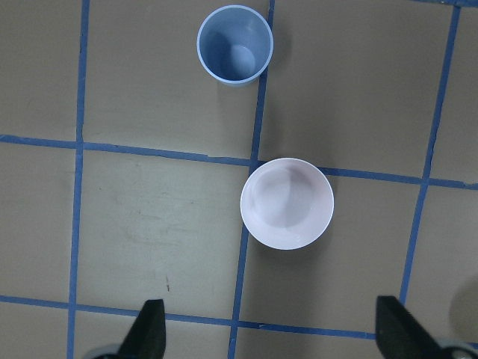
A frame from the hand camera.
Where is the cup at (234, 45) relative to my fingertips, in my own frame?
Left: 0.021 metres / up: 0.204 metres / forward: 0.320 metres

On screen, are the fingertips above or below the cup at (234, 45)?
Below

